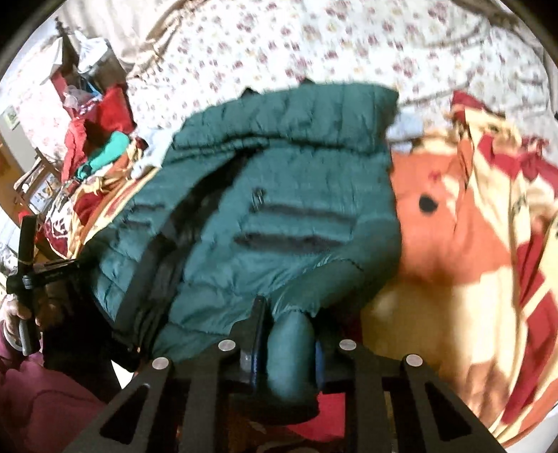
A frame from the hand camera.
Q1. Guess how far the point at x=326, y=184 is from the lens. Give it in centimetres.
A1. Maybe 24.4 centimetres.

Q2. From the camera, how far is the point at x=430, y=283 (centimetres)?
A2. Estimated at 15.8 centimetres.

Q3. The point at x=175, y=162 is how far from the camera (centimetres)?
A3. Somewhere near 42.2 centimetres.

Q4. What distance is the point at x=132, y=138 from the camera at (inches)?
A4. Its depth is about 28.2 inches.

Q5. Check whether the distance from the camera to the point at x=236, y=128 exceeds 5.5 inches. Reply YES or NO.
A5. YES

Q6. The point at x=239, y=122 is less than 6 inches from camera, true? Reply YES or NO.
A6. NO

